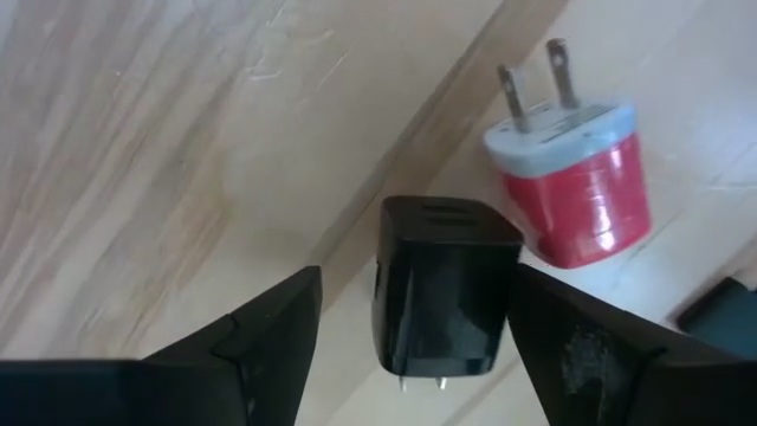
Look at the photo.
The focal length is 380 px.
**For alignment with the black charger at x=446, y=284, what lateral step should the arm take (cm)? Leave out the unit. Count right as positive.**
0.6

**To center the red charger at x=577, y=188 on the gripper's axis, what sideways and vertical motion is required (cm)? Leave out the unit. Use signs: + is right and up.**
(3.6, 3.1)

